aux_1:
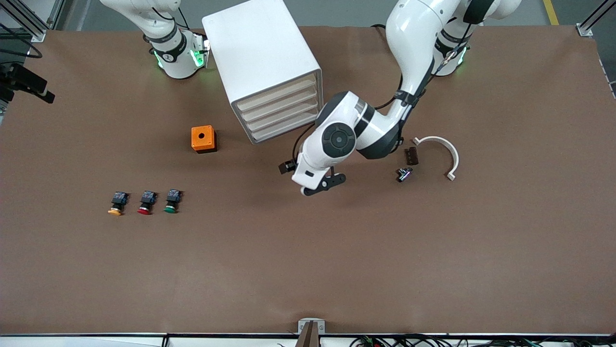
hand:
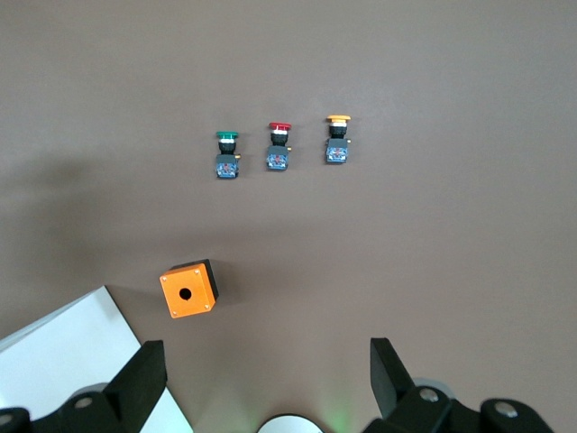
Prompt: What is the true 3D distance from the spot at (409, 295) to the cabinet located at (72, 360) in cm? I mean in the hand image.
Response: 56.4 centimeters.

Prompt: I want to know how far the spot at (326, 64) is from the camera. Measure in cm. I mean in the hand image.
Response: 58.4 centimeters.

